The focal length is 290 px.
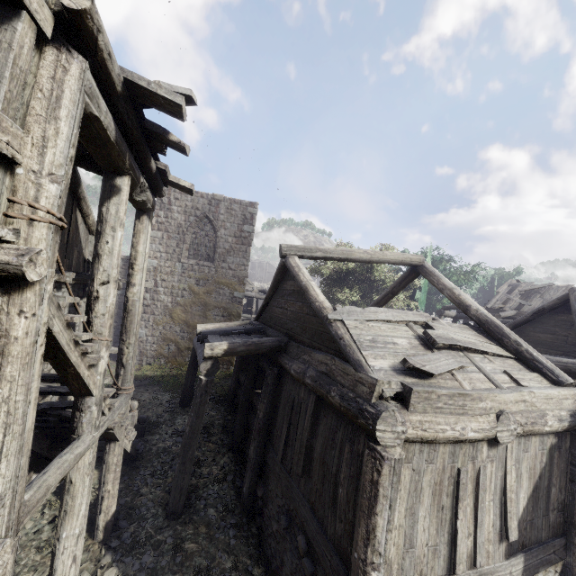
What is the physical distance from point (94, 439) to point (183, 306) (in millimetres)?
12597

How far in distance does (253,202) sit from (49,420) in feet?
48.4

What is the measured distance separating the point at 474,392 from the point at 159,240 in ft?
55.8

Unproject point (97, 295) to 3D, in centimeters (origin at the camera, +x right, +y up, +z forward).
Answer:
(-335, -13, 507)

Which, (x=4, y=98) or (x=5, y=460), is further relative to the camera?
(x=5, y=460)

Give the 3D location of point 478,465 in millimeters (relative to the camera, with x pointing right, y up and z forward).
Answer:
(3320, -3100, 5023)

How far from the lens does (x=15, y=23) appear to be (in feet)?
8.33

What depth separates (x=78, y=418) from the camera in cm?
498

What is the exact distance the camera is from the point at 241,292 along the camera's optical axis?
17.9 metres

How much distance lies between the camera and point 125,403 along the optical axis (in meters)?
7.00

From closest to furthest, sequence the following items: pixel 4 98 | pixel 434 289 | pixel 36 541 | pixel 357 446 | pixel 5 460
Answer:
1. pixel 4 98
2. pixel 5 460
3. pixel 357 446
4. pixel 36 541
5. pixel 434 289

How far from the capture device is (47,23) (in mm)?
2797

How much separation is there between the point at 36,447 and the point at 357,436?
8018mm

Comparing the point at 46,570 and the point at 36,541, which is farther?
the point at 36,541

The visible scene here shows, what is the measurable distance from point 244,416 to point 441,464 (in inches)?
277

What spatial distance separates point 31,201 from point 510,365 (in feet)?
28.7

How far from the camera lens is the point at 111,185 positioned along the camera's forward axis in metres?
5.14

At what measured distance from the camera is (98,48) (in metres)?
3.28

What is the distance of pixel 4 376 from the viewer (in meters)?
2.78

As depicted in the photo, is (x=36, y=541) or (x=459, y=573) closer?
(x=459, y=573)

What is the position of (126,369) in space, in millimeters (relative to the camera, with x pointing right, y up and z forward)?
(-4071, -2053, 7258)

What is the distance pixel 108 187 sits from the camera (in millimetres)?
5137

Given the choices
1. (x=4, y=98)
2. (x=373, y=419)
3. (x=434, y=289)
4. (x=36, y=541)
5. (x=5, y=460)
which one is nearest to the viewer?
(x=4, y=98)
